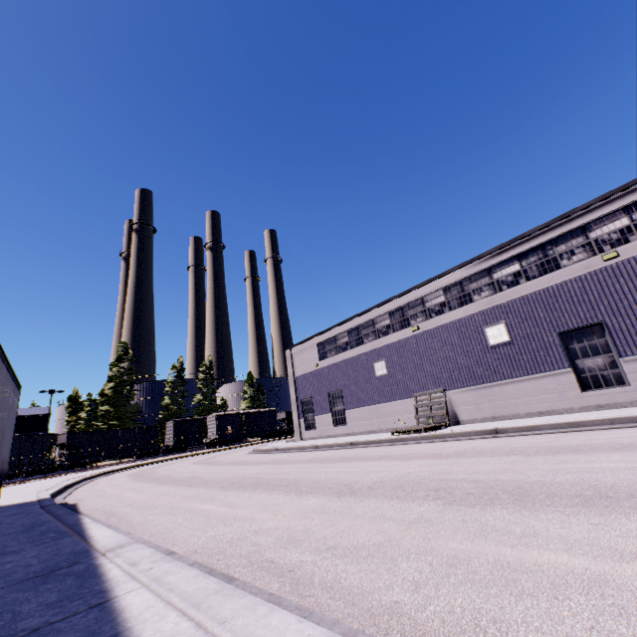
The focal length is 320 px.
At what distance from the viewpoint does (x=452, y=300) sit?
56.7 feet

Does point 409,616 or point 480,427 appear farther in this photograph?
point 480,427

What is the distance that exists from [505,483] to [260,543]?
12.1 feet

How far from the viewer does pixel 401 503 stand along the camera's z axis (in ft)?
15.1

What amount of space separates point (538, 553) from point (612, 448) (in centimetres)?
544

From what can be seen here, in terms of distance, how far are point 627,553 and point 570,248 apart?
14.7m

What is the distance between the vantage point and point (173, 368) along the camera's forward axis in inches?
2207

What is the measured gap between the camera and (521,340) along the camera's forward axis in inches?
567

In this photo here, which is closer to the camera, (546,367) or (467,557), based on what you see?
(467,557)

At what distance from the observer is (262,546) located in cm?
365

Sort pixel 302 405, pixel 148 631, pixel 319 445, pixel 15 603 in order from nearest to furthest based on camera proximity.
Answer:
pixel 148 631
pixel 15 603
pixel 319 445
pixel 302 405

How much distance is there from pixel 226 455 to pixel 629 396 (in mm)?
25835

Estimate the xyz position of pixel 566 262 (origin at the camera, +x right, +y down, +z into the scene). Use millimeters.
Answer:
(10526, -2384, 13500)

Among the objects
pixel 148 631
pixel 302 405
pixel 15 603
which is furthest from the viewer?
pixel 302 405

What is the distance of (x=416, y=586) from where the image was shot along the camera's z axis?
2.34 meters

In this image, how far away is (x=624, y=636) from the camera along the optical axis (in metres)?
1.60

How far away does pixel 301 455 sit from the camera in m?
15.6

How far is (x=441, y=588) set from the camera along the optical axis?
89.0 inches

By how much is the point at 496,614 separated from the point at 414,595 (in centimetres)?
53

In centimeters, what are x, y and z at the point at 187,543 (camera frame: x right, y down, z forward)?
(-172, 296, 418)

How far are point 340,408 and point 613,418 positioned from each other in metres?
16.0

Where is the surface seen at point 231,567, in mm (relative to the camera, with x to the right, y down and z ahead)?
(-871, 2492, 3184)

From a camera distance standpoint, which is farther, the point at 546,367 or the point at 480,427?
the point at 546,367
